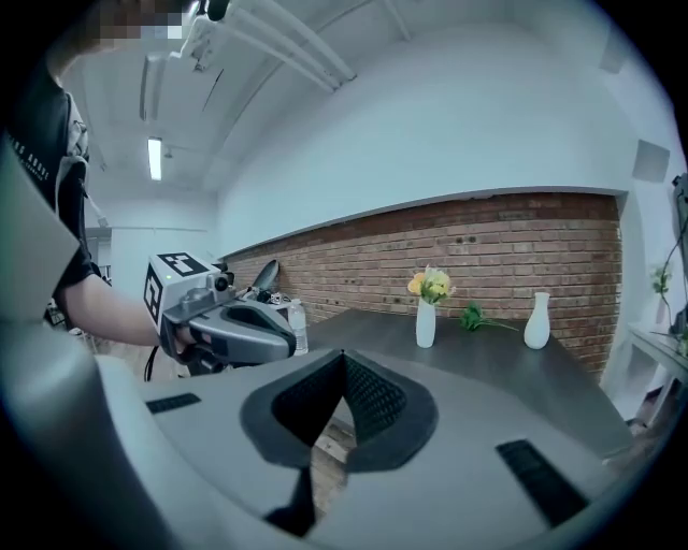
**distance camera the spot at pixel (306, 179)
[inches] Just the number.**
51

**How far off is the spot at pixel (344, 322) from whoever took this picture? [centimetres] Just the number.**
96

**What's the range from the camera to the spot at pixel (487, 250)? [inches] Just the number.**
28

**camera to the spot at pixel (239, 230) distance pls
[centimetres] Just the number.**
224

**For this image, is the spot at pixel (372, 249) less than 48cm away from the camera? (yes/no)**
no

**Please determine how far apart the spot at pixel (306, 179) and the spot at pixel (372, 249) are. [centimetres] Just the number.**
84

